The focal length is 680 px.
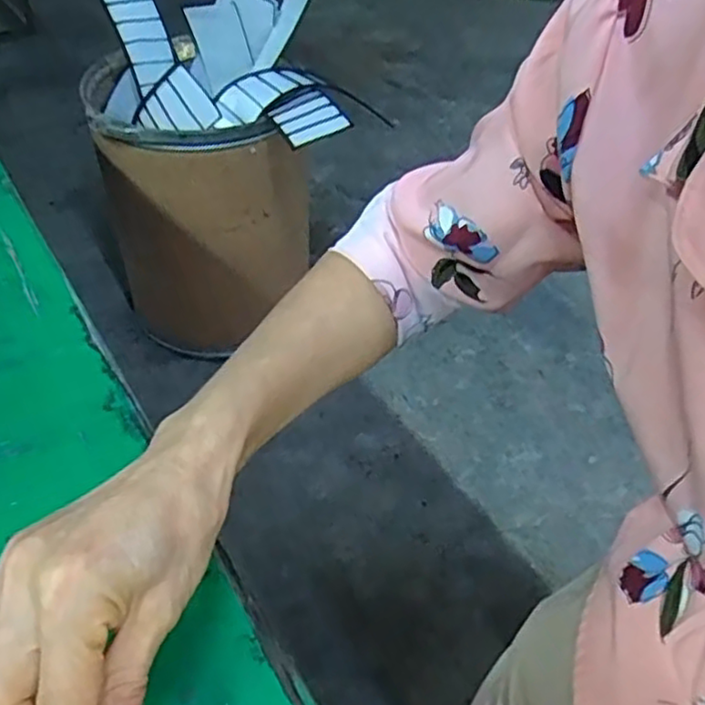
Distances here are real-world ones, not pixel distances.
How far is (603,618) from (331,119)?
81.4cm

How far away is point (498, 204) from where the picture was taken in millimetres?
311

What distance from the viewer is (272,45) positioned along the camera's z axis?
1184 mm

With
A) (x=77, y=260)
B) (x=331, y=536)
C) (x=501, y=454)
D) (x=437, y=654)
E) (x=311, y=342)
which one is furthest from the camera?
(x=77, y=260)

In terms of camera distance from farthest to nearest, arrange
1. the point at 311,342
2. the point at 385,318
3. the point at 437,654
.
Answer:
the point at 437,654, the point at 385,318, the point at 311,342

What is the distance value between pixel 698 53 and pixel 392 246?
0.174m

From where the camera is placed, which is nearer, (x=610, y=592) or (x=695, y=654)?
(x=695, y=654)

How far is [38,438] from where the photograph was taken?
40.6 centimetres

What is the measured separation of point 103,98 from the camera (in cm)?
120.8

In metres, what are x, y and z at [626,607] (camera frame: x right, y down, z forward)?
(0.159, 0.148, 0.396)

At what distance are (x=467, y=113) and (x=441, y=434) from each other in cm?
139.2

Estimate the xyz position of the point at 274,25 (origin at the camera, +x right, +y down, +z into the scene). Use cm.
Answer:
(-13.9, -58.5, 121.9)

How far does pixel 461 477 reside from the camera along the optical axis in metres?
1.203

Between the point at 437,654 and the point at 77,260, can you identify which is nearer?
the point at 437,654

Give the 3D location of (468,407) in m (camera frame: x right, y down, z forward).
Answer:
(0.223, 0.106, 1.308)

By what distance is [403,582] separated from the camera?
3.510ft

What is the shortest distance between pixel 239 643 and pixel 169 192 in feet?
2.951

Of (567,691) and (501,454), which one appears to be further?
(501,454)

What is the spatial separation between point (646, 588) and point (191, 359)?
3.681ft

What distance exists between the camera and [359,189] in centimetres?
188.0

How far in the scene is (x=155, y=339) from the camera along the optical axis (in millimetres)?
1389

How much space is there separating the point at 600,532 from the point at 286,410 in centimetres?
95.1

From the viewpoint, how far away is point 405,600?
1051 millimetres
